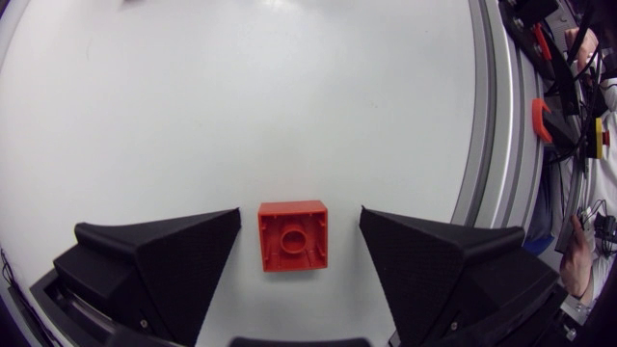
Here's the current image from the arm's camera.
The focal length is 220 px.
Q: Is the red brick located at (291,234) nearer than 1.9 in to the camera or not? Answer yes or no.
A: No
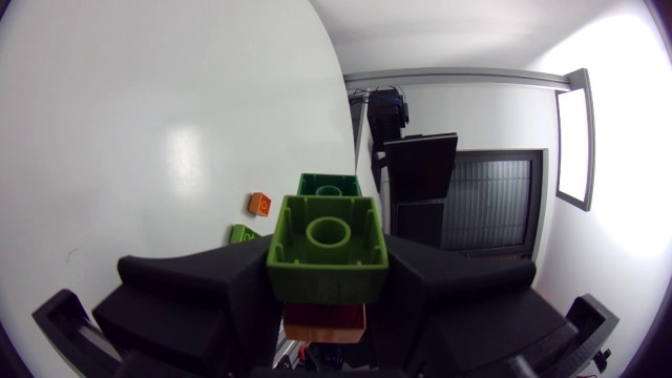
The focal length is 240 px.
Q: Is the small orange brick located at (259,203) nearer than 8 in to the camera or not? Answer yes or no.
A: No
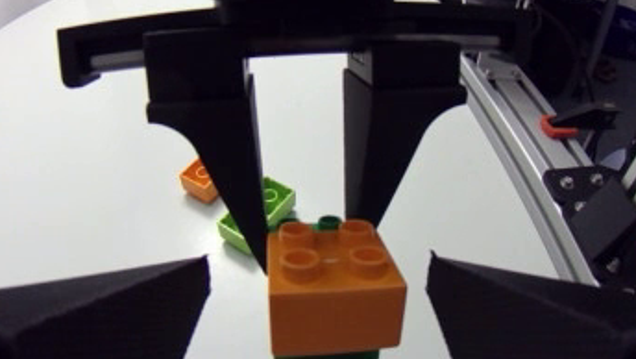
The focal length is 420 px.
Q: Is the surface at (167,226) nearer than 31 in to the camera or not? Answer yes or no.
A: Yes
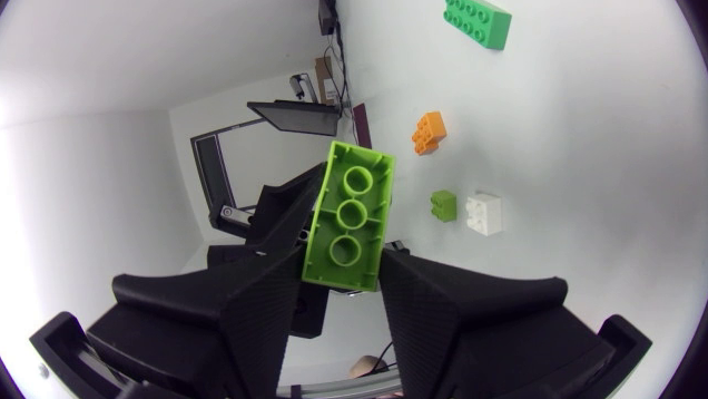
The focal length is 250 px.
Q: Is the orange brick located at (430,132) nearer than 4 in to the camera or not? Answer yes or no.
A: No
